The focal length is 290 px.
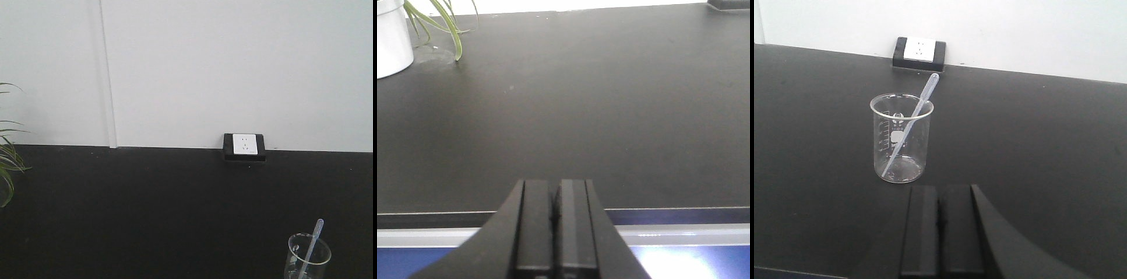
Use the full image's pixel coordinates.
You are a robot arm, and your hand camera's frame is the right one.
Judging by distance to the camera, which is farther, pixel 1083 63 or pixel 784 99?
pixel 1083 63

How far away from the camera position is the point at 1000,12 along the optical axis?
32.48 inches

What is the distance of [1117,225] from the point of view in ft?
1.109

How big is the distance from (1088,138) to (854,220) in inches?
17.32

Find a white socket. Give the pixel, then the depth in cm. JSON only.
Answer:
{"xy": [920, 51], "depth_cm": 83.4}

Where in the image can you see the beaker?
(901,140)

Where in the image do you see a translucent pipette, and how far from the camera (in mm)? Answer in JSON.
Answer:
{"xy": [927, 90], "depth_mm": 377}

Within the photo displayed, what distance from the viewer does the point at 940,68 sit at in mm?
823

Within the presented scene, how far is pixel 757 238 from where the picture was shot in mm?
275

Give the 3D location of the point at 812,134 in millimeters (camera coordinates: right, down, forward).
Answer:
(-201, 7, 454)

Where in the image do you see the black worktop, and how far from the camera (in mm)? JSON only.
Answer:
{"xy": [1034, 146], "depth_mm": 489}

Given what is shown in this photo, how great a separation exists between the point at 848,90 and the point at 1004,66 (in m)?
0.496

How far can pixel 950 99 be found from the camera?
642 mm

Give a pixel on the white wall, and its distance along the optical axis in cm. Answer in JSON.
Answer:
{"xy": [1016, 30], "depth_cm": 84.5}

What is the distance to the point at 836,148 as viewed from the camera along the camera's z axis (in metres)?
0.423

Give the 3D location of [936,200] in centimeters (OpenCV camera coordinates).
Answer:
(-0.1, 2.5, 10.2)

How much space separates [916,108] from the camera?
0.376 m

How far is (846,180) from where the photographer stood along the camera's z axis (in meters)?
0.361

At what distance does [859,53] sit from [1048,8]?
57.6 centimetres

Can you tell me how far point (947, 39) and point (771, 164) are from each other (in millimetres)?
633

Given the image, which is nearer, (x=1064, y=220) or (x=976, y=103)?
(x=1064, y=220)

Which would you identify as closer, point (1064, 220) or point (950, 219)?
point (950, 219)
